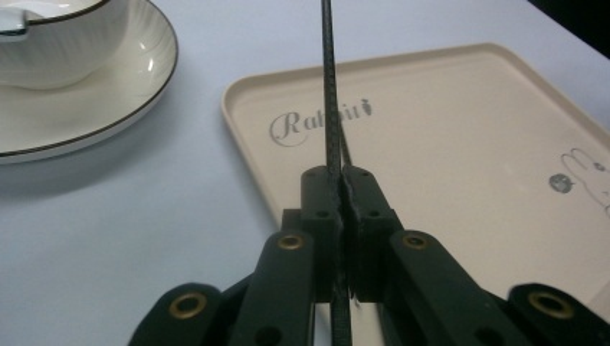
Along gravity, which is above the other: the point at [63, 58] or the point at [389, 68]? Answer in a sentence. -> It's the point at [63, 58].
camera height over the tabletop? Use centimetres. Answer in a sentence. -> It's 18.0 cm up.
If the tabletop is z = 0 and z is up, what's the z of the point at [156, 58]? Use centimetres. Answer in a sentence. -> Its height is 1.9 cm.
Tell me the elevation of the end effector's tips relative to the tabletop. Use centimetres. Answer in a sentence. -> The tips are 8.7 cm up.
